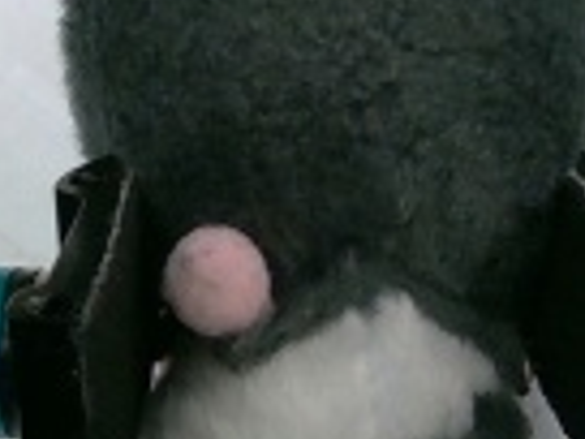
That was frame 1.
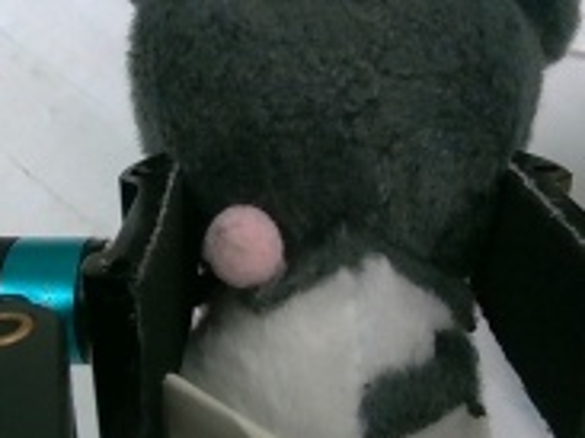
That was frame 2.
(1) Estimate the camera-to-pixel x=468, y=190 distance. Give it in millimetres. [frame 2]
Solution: 86
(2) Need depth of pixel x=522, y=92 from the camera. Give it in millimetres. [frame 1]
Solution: 83
